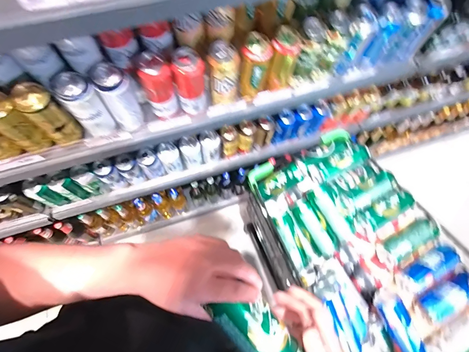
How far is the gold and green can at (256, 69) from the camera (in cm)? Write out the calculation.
Edge pixels: (253, 31), (251, 99)
Real size ≈ 15.8 cm
Size in pixels = √((253 − 251)² + (99 − 31)²) = 68 px
Focal length ≈ 280 px
Distance from the camera = focal length × real size / size in pixels = 280 × 15.8 / 68 = 65.1 cm
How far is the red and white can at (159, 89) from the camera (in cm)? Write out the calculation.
Edge pixels: (146, 51), (170, 117)
Real size ≈ 16.0 cm
Size in pixels = √((170 − 146)² + (117 − 51)²) = 70 px
Distance from the camera = focal length × real size / size in pixels = 280 × 16.0 / 70 = 64.0 cm
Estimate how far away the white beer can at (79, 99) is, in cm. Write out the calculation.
Edge pixels: (57, 74), (112, 132)
Real size ≈ 17.2 cm
Size in pixels = √((112 − 57)² + (132 − 74)²) = 80 px
Distance from the camera = focal length × real size / size in pixels = 280 × 17.2 / 80 = 60.2 cm
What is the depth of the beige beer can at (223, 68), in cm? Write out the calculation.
Edge pixels: (218, 39), (226, 103)
Real size ≈ 14.9 cm
Size in pixels = √((226 − 218)² + (103 − 39)²) = 64 px
Distance from the camera = focal length × real size / size in pixels = 280 × 14.9 / 64 = 65.2 cm
